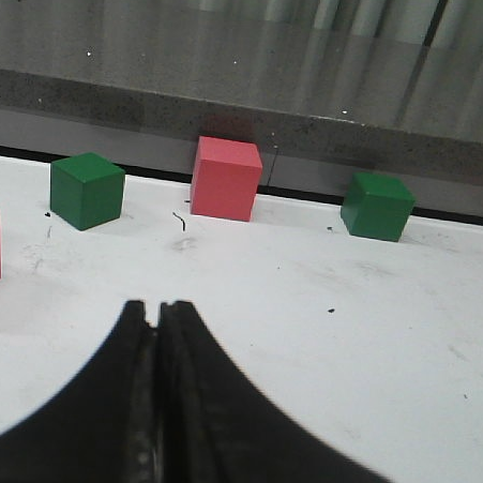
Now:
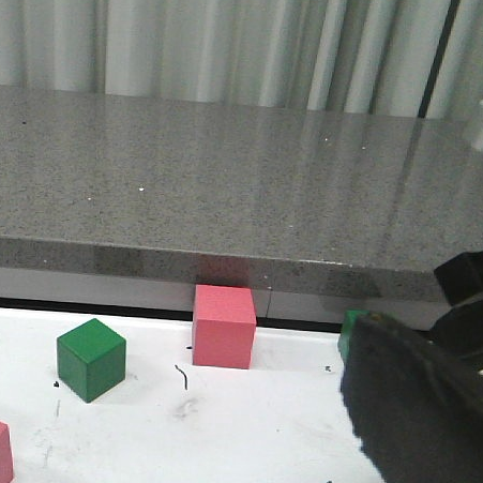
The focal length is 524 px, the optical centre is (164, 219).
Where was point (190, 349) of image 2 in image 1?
[188, 202]
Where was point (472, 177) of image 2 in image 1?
[480, 85]
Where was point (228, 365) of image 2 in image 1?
[228, 217]
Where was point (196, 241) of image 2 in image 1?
[202, 93]
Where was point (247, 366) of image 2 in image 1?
[248, 220]
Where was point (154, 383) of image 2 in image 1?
[151, 223]
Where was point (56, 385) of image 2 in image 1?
[47, 215]
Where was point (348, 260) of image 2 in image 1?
[360, 120]
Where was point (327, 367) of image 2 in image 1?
[329, 228]
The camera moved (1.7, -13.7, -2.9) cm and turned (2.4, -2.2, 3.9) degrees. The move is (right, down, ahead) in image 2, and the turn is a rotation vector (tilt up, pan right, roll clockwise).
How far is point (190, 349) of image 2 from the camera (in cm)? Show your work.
Match in image 1: (188, 202)
Lens distortion: small
Without the rotation = (188, 202) rotated by (-2.4, 2.2, -3.9) degrees = (208, 222)
Shift in y = 222 - 349 = -127 px
Pixels from centre = 222 - 219 = 3 px
Depth = (focal length · move down - pixels from centre · move ahead) / shift = (524 · (-13.7) - 3 · (-2.9)) / (-127) = (-7178.8 - (-8.7)) / (-127) = -7170.1 / (-127) = 56.5 cm
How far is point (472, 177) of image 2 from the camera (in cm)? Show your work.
Match in image 1: (480, 85)
Lens distortion: small
Without the rotation = (480, 85) rotated by (-2.4, 2.2, -3.9) degrees = (495, 83)
Shift in y = 83 - 177 = -94 px
Pixels from centre = 83 - 219 = -136 px
Depth = (focal length · move down - pixels from centre · move ahead) / shift = (524 · (-13.7) - (-136) · (-2.9)) / (-94) = (-7178.8 - 394.4) / (-94) = -7573.2 / (-94) = 80.6 cm
